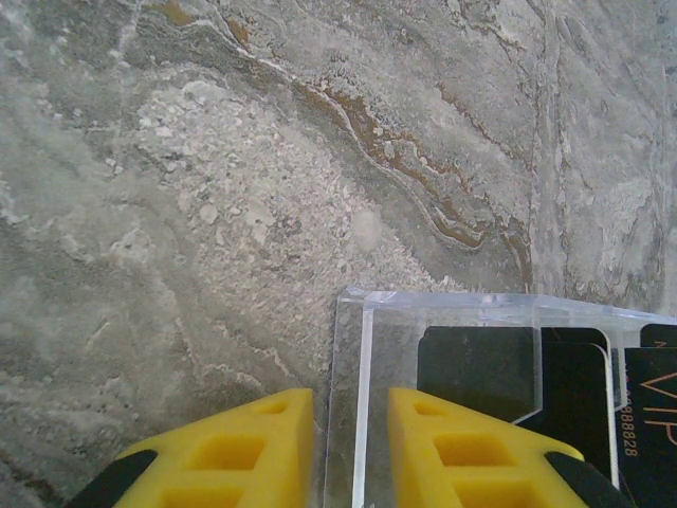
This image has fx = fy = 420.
Input: Depth reading at the spot at [351, 434]?
A) 4.4 cm B) 2.7 cm C) 6.9 cm D) 11.0 cm
Output: D
Input: What's the distance between the spot at [302, 44] and the spot at [253, 33] (cm)?
Output: 1.5 cm
Input: quick check: the spot at [445, 105] or the spot at [196, 83] closer to cam?
A) the spot at [445, 105] B) the spot at [196, 83]
Output: B
Input: the depth at the spot at [302, 44]?
A) 5.9 cm B) 11.4 cm C) 21.9 cm
Output: B
Input: How far away does the spot at [88, 128] sit from the point where this was shot?
A) 2.2 cm B) 4.1 cm C) 14.6 cm D) 7.7 cm
Output: D
Input: Estimate the true distance between the spot at [196, 83] and the spot at [328, 157].
A) 3.9 cm B) 5.7 cm
Output: A
Input: Between the spot at [445, 105] and the spot at [351, 434], what's the distance?
A) 20.9 cm B) 12.0 cm
Output: B
